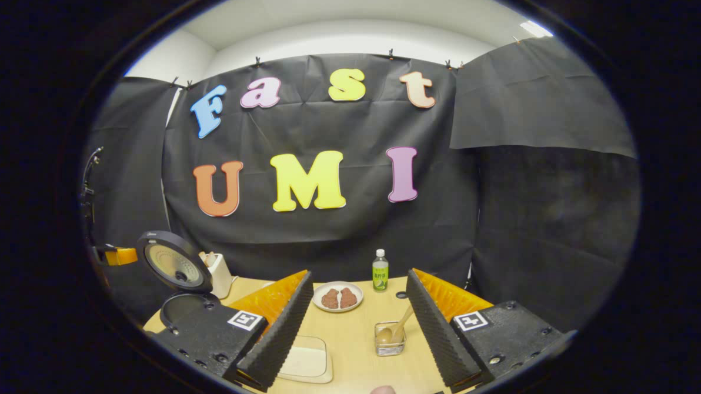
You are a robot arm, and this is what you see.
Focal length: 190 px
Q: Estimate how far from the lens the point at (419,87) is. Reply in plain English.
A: The camera sees the point at (419,87) at a depth of 90.0 cm.
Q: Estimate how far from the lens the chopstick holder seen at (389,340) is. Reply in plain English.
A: The camera sees the chopstick holder seen at (389,340) at a depth of 34.0 cm.
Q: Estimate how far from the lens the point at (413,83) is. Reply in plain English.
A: The camera sees the point at (413,83) at a depth of 89.6 cm.
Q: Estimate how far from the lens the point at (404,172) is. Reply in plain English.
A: The camera sees the point at (404,172) at a depth of 92.4 cm.
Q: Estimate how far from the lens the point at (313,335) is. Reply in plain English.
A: The camera sees the point at (313,335) at a depth of 43.4 cm.
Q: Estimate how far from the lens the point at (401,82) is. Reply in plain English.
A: The camera sees the point at (401,82) at a depth of 89.3 cm.
